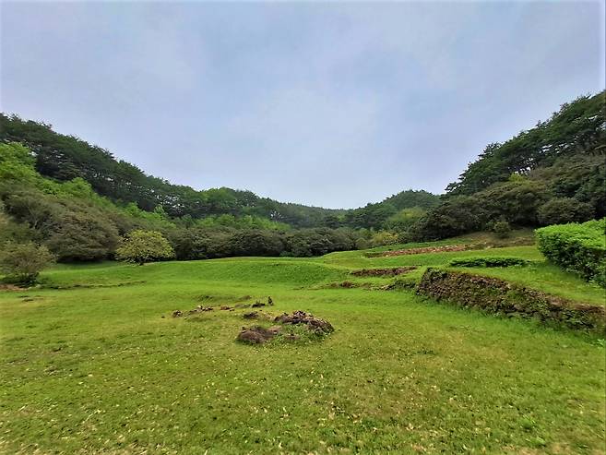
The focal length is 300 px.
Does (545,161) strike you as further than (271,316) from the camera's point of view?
Yes

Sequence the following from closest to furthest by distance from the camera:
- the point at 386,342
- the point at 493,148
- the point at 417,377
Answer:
the point at 417,377, the point at 386,342, the point at 493,148

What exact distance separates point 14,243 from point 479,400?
37.9 m

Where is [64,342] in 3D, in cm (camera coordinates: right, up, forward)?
(-834, -403, 1045)

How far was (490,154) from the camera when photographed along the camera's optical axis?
7409cm

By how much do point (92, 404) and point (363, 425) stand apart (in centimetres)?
555

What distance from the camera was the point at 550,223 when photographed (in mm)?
32951

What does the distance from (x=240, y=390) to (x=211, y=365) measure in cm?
187

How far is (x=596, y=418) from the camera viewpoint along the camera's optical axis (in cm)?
525

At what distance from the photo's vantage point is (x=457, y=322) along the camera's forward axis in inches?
445

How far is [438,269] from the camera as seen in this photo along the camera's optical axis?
1583cm

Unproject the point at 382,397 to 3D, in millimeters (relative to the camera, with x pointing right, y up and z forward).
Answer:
(1661, -3561, 6284)

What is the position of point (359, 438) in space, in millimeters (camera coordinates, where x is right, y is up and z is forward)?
(946, -3557, 5045)

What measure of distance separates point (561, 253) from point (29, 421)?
1768 centimetres

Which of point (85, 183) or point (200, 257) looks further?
point (85, 183)

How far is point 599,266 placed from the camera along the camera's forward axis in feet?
33.5

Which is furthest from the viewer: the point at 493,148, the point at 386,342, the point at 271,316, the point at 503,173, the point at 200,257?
the point at 493,148

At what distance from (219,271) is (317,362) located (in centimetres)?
2274

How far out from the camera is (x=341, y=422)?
5.51 m

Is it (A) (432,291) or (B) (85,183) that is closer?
(A) (432,291)

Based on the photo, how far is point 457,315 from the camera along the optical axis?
40.0 feet

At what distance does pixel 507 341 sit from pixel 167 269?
30.7 metres

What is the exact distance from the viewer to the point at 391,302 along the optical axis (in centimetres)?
1532
